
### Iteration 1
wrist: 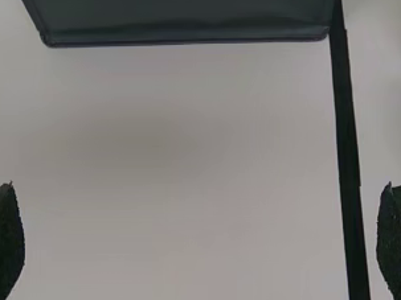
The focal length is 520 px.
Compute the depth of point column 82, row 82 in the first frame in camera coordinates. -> 523 mm

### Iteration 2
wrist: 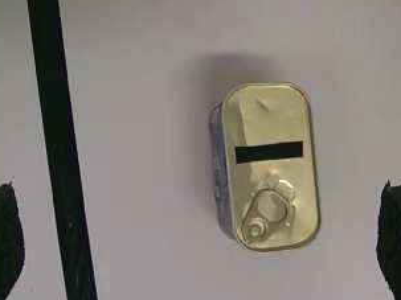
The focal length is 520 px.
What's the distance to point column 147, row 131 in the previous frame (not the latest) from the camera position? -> 495 mm
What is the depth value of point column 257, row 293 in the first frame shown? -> 421 mm
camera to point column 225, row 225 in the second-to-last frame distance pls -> 449 mm
